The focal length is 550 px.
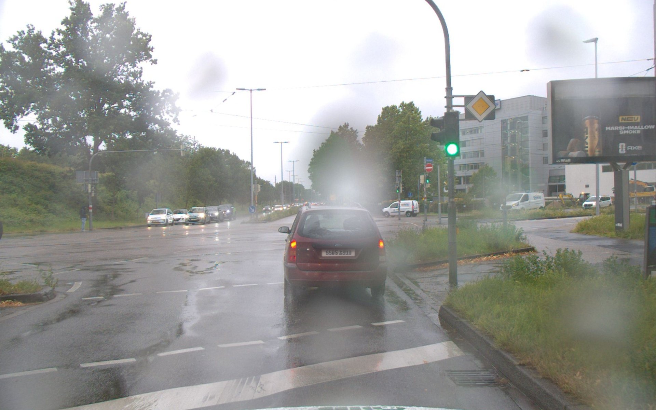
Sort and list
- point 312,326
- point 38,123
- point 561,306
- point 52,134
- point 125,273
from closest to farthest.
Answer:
point 561,306 < point 312,326 < point 125,273 < point 38,123 < point 52,134

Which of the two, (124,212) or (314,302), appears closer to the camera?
(314,302)

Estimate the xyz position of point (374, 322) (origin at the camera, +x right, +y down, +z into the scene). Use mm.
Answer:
(597, 1655, 7910)

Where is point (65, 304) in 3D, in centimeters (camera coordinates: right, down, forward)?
(-413, 152, 850)

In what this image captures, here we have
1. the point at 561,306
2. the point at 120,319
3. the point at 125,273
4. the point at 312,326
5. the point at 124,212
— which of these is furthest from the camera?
the point at 124,212

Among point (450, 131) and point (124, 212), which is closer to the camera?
point (450, 131)

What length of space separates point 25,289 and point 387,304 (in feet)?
19.0

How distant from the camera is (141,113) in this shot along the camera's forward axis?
58538mm

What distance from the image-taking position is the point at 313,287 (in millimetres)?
8050

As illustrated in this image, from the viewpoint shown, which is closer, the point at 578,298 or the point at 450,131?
the point at 578,298

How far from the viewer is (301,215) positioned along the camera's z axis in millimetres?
8208

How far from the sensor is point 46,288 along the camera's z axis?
921cm

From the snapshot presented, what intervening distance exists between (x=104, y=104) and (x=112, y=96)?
611cm

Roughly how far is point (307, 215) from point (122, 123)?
48760 mm

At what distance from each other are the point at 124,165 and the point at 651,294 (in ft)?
164

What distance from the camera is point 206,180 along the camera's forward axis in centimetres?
7984

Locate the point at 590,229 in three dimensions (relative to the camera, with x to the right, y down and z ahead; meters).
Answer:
(9.70, 1.00, 20.78)

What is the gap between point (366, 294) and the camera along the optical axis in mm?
8147

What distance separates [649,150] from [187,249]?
16362 millimetres

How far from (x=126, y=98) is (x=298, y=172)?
50.4 m

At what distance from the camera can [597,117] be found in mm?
19493

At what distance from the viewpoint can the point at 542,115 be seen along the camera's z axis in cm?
1009

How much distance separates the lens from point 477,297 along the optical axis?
7223mm
